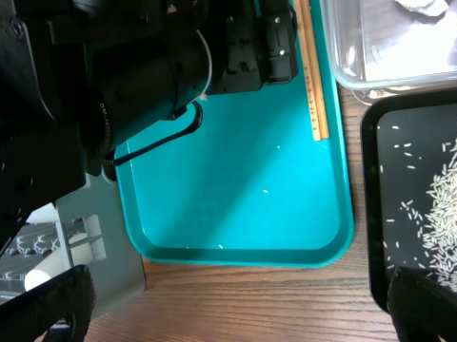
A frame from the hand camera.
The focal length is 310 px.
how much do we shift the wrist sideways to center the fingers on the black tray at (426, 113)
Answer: 0.158 m right.
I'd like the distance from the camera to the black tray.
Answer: 0.263 m.
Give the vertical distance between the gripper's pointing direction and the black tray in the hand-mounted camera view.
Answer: 0.006 m up.
